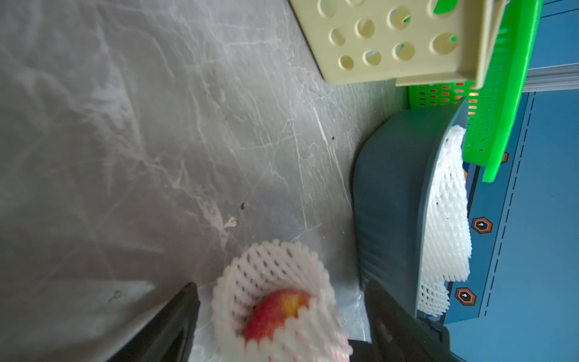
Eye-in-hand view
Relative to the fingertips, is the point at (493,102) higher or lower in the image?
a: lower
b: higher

b

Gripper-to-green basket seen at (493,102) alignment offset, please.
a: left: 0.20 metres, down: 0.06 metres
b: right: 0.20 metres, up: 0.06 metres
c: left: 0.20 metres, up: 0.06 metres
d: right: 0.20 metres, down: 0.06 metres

b

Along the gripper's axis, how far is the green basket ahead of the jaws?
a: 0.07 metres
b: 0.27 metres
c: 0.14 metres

c

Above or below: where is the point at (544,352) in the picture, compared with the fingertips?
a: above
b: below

b

